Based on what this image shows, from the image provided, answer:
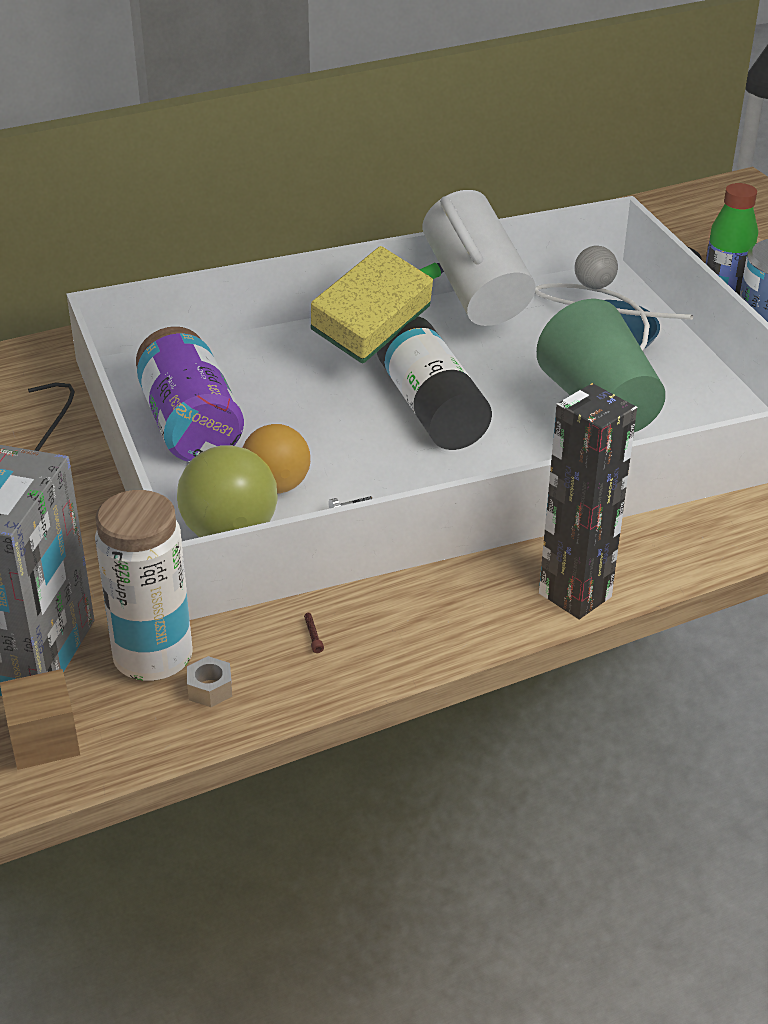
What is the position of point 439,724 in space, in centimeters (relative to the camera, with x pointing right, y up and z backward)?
(7.9, -30.3, -214.5)

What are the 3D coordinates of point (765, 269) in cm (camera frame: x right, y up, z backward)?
(35.6, 22.6, -140.0)

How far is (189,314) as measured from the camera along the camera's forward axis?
1476 millimetres

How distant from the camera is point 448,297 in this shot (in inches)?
61.45

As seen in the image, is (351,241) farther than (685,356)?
Yes

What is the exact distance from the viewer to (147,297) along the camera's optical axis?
1448 millimetres

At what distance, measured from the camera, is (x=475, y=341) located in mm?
1495

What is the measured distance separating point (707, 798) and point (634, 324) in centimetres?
81.1

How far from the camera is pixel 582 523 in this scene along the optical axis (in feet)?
3.699

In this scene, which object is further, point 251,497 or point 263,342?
point 263,342

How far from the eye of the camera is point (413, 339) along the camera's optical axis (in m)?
1.387

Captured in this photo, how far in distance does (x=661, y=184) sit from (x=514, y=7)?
2.323 metres

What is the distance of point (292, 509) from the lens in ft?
4.215

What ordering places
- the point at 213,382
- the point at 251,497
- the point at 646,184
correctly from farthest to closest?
the point at 646,184, the point at 213,382, the point at 251,497

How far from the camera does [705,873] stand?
1.943 m

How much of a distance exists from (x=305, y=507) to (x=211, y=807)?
85.6cm

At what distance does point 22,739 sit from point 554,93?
99.9 cm
